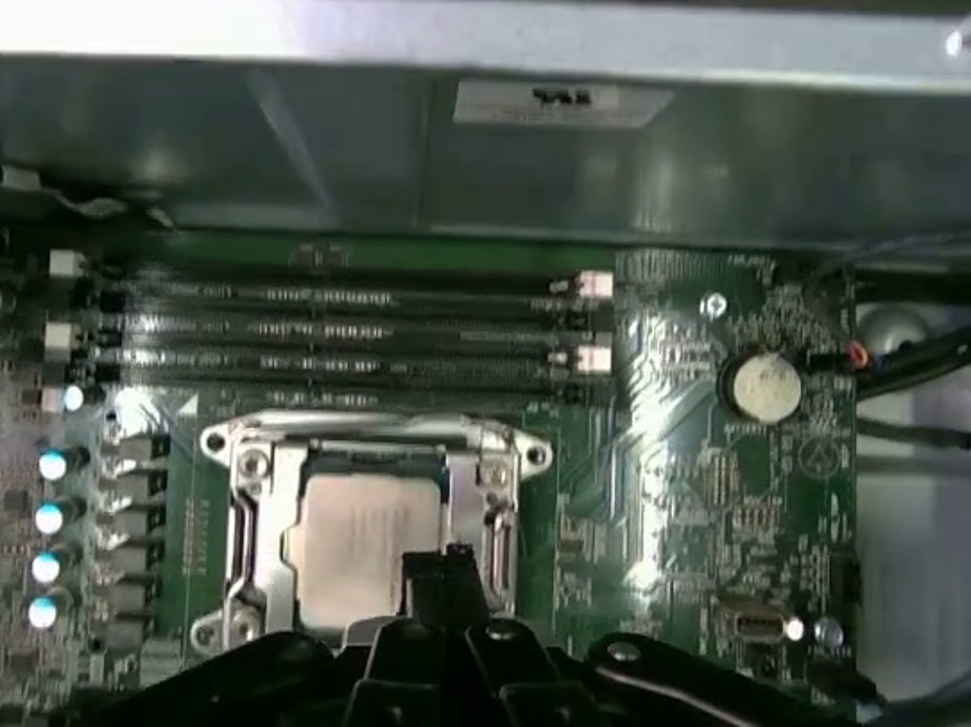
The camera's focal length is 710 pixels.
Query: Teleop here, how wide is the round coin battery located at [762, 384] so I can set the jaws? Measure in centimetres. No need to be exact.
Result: Best guess: 2 cm.
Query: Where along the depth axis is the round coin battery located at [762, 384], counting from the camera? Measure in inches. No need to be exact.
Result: Somewhere near 8 in.
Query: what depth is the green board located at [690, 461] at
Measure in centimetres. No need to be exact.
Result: Depth: 21 cm.
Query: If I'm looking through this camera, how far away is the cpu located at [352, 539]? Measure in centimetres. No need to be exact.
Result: Maybe 20 cm.
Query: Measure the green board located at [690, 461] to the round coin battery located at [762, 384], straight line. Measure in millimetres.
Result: Around 30 mm.
